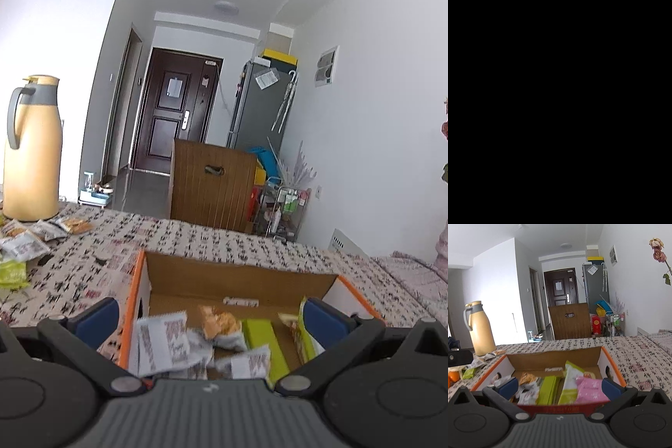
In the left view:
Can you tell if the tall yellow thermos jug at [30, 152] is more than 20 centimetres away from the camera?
Yes.
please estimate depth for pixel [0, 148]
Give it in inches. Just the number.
91.4
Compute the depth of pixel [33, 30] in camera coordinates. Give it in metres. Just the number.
1.953
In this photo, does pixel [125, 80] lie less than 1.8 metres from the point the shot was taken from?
No.
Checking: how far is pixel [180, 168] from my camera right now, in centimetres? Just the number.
119.0
